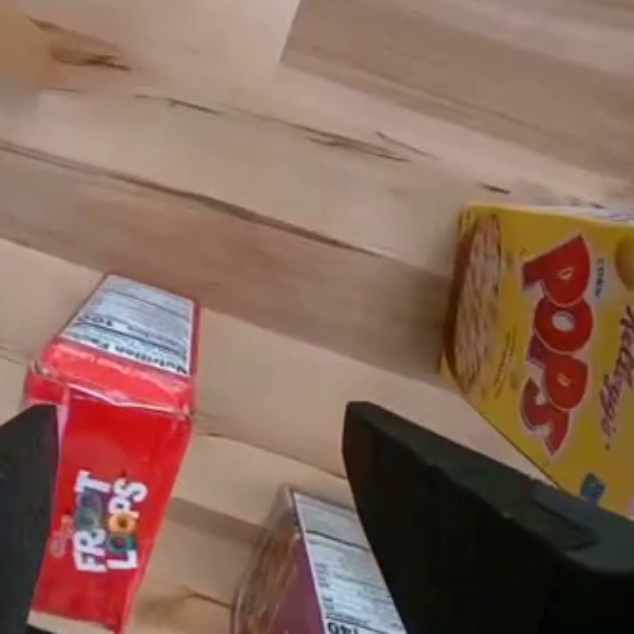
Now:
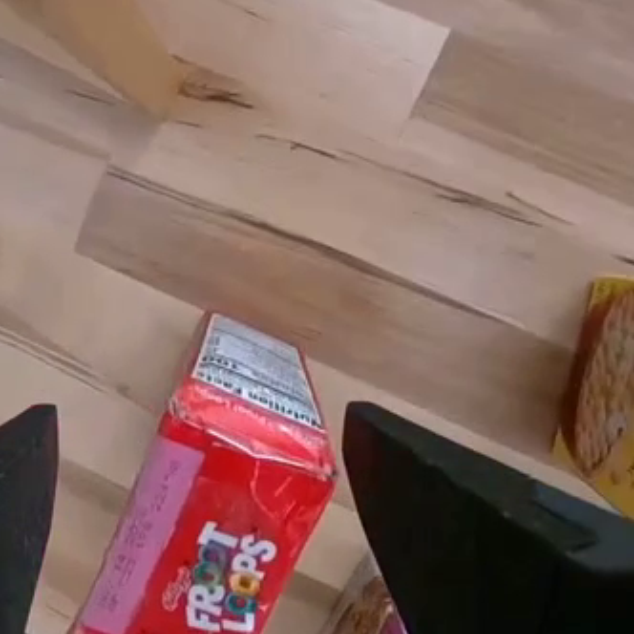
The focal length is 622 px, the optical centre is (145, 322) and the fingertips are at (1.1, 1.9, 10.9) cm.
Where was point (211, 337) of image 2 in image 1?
[96, 297]
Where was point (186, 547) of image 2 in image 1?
[64, 496]
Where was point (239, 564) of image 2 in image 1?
[115, 506]
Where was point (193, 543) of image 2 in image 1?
[71, 492]
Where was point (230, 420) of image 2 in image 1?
[92, 373]
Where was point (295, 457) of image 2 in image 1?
[155, 402]
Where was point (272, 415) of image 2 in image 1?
[136, 365]
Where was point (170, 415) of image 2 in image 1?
[33, 374]
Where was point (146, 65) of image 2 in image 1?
[6, 37]
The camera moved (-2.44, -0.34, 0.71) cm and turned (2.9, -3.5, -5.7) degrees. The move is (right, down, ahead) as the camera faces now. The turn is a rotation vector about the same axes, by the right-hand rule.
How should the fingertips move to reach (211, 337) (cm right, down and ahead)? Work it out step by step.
In image 1: (96, 297)
Lens distortion: small
Corrected for the turn = (96, 297) rotated by (-2.9, 3.5, 5.7) degrees = (135, 326)
Shift in x = 135 - 211 = -76 px
Pixels from centre = 135 - 145 = -10 px
Depth = (focal length × move right - pixels from centre × move ahead) / shift = (622 × (-2.44) - (-10) × 0.71) / (-76) = (-1517.68 - (-7.1)) / (-76) = -1510.58 / (-76) = 19.9 cm
Right of the camera = (x - centre x) × depth / focal length = (211 - 145) × 19.9 / 622 = 2.1 cm
Down from the camera = (y - centre y) × depth / focal length = (337 - 322) × 19.9 / 622 = 0.5 cm
Offset = (right, down, depth) - fingertips = (2.1, 0.5, 19.9) - (1.1, 1.9, 10.9) = (1.0, -1.4, 9.0) cm
If I closed now, would that point be between the fingertips? no
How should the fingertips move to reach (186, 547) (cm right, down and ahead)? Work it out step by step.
In image 1: (64, 496)
Lens distortion: small
Corrected for the turn = (64, 496) rotated by (-2.9, 3.5, 5.7) degrees = (83, 522)
Shift in x = 83 - 186 = -103 px
Pixels from centre = 83 - 145 = -62 px
Depth = (focal length × move right - pixels from centre × move ahead) / shift = (622 × (-2.44) - (-62) × 0.71) / (-103) = (-1517.68 - (-44.02)) / (-103) = -1473.66 / (-103) = 14.3 cm
Right of the camera = (x - centre x) × depth / focal length = (186 - 145) × 14.3 / 622 = 0.9 cm
Down from the camera = (y - centre y) × depth / focal length = (547 - 322) × 14.3 / 622 = 5.2 cm
Offset = (right, down, depth) - fingertips = (0.9, 5.2, 14.3) - (1.1, 1.9, 10.9) = (-0.2, 3.3, 3.4) cm
If I closed now, would that point be between the fingertips? no
